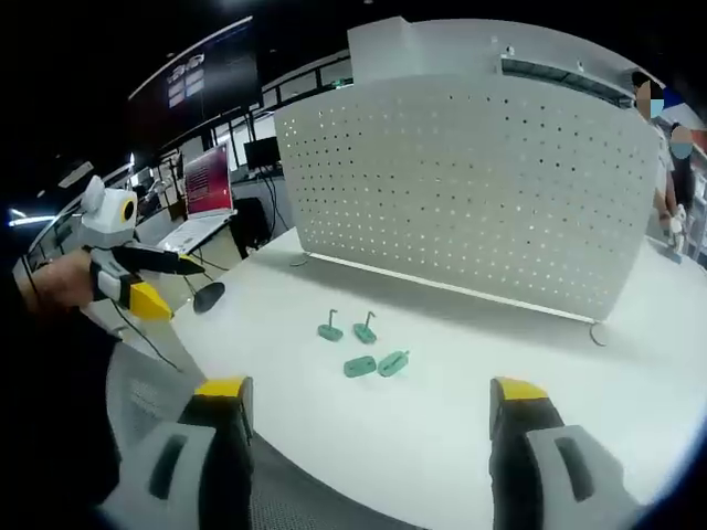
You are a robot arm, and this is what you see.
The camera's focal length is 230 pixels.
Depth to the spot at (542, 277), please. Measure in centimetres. 31.1 cm
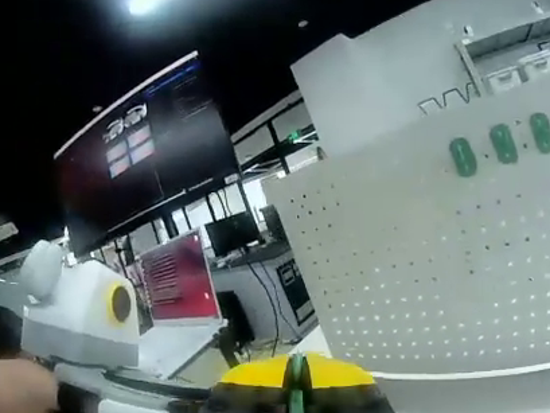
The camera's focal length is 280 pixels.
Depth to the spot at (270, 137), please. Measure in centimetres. 438.8 cm
